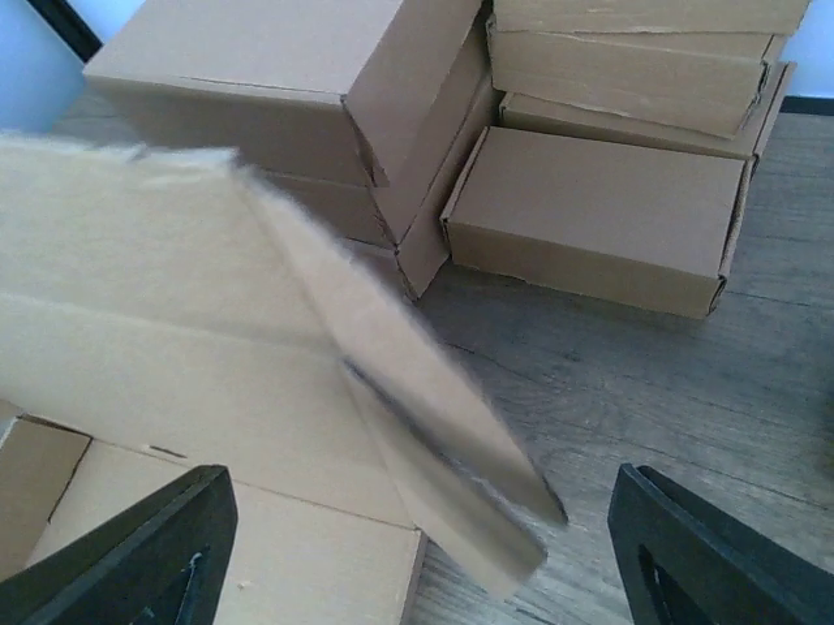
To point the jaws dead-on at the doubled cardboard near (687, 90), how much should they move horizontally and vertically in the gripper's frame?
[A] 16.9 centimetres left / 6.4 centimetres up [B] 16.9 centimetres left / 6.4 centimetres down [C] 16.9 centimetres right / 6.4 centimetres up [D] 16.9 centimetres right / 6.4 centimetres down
C
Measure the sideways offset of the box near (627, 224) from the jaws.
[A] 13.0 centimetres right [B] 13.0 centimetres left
A
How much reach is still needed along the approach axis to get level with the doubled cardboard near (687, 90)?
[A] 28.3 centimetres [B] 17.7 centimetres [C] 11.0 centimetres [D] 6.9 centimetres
A
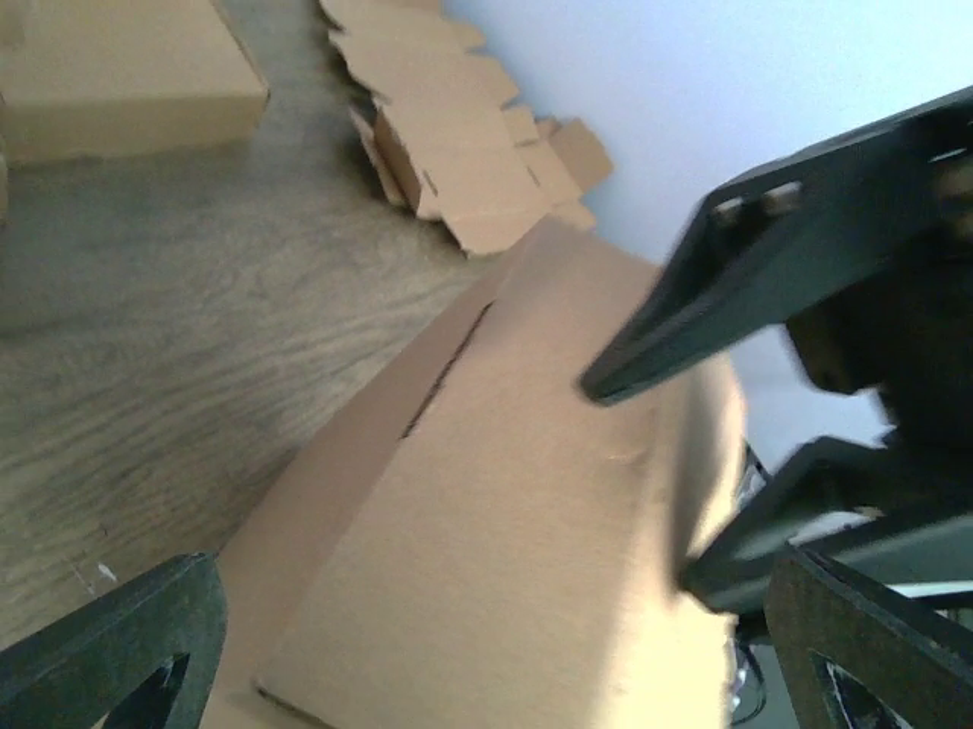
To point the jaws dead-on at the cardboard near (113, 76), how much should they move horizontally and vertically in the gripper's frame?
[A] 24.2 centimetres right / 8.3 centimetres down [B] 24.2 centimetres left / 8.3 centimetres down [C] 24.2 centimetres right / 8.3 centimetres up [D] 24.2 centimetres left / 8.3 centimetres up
D
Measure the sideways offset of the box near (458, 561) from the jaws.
0.8 centimetres left
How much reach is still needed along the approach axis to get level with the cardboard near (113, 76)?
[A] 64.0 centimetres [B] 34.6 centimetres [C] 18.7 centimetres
B
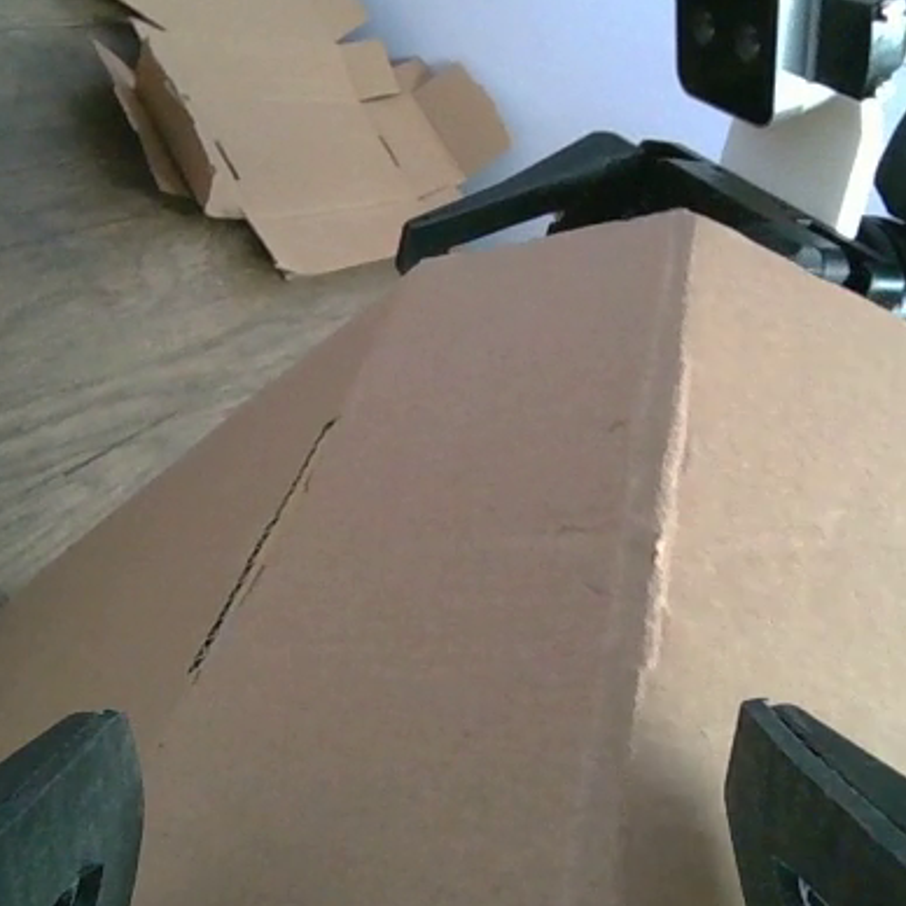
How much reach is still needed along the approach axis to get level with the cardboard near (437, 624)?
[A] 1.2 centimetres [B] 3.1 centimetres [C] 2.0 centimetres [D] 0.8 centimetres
B
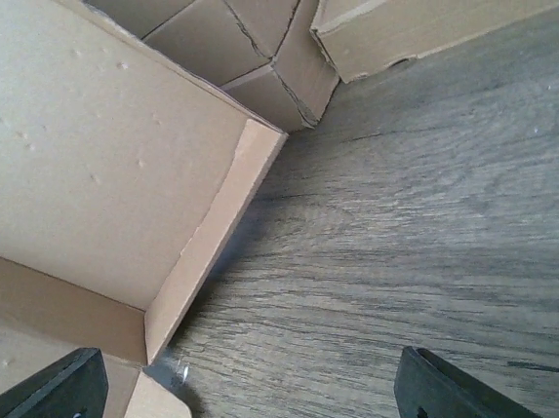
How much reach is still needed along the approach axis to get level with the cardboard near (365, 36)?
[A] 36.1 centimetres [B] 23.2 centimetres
B
